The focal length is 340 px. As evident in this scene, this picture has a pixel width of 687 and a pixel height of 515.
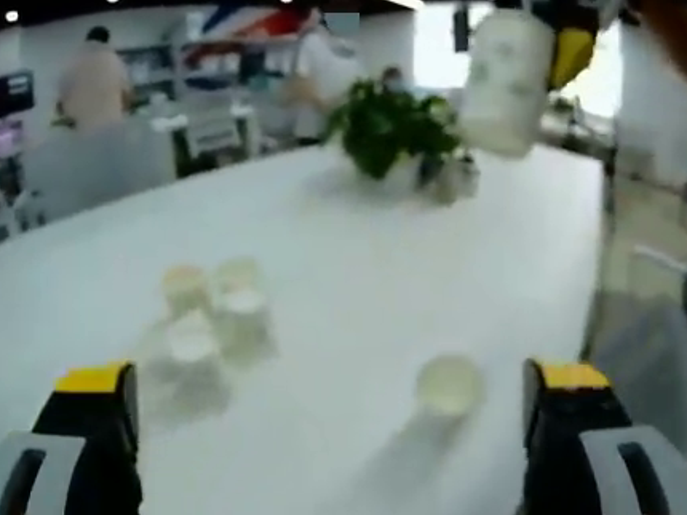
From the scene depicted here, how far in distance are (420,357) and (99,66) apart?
7.988ft

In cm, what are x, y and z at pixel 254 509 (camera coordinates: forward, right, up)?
(24.1, -7.4, -23.3)

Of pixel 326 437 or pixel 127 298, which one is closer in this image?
pixel 326 437

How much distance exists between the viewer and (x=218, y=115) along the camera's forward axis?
268.4cm

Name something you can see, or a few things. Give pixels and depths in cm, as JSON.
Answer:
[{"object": "single cup", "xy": [451, 386], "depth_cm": 28.5}, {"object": "potted plant", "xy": [390, 128], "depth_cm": 74.8}, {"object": "white worktop", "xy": [366, 243], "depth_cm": 68.5}]

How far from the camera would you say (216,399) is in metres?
0.335

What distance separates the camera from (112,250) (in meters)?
0.638

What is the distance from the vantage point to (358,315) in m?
0.492

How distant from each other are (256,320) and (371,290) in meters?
0.224

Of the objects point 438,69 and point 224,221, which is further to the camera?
point 438,69

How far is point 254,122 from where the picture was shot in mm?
2814

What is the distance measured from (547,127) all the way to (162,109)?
15.716 feet

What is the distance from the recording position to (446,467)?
28.1 centimetres

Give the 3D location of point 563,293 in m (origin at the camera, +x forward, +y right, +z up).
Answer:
(0.514, 0.390, -0.074)

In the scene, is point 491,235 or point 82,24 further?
point 82,24

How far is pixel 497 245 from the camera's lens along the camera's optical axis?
67.2 cm

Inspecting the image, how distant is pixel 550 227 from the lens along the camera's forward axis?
742 mm

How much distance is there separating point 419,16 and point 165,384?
255.10 inches
